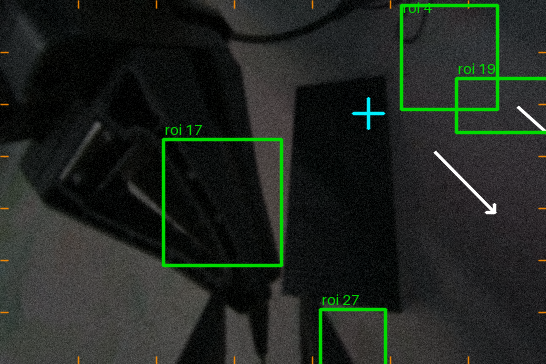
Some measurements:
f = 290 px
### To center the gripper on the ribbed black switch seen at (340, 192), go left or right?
Right

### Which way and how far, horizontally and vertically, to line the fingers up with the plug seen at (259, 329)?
Right 0.2 cm and down 0.4 cm

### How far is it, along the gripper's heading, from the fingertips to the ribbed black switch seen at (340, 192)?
8.7 cm

